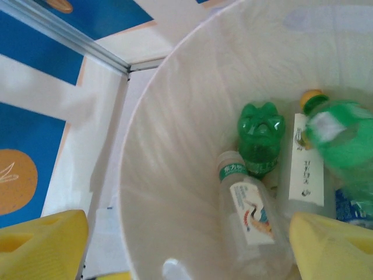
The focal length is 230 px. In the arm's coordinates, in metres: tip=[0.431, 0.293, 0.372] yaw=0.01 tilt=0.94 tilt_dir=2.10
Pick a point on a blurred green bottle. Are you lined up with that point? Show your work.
Blurred green bottle: at (344, 140)
Spot straight below the gripper: (284, 216)
Error right in the picture ≈ 0.063 m
Error up in the picture ≈ 0.067 m
Picture right, in the arm's axes = (cos(yaw), sin(yaw)) = (cos(0.01), sin(0.01)) = (1.000, 0.010)
Picture up, in the arm's axes = (-sin(yaw), cos(yaw)) = (-0.010, 1.000)
Move = error right × picture right + error up × picture up = 0.063 × (1.000, 0.010) + 0.067 × (-0.010, 1.000) = (0.062, 0.068) m
New position = tip + move = (0.431, 0.293) + (0.062, 0.068) = (0.493, 0.361) m
Length of the move = √(0.062² + 0.068²) = 0.092 m
Lined up (within 0.02 m)? 0.092 ≥ 0.02, so no
